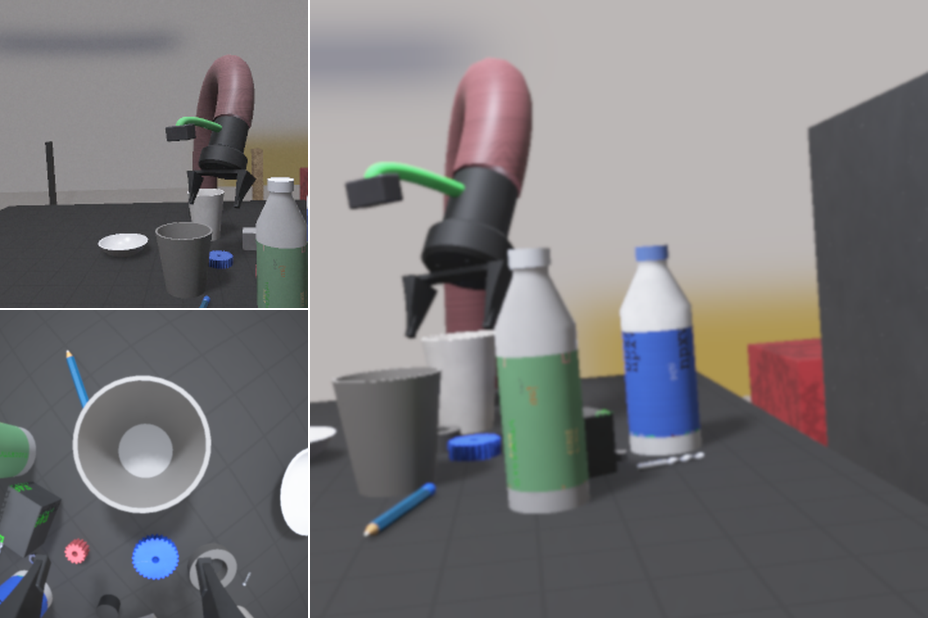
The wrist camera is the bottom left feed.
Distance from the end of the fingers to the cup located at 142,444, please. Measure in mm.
The cup located at 142,444 sits 137 millimeters from the gripper's fingertips.

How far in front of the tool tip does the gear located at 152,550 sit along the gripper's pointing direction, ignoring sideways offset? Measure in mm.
The axial distance from the jaws to the gear located at 152,550 is 70 millimeters.

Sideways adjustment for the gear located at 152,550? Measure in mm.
The TCP must translate sideways to align with the gear located at 152,550, by 23 millimeters to the right.

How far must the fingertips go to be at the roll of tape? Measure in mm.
Straight-line range from the fingertips to the roll of tape: 135 millimeters.

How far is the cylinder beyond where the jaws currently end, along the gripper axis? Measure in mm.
The forward distance from the fingertips along the tool axis to the cylinder is 28 millimeters.

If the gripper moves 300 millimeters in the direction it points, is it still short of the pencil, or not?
no

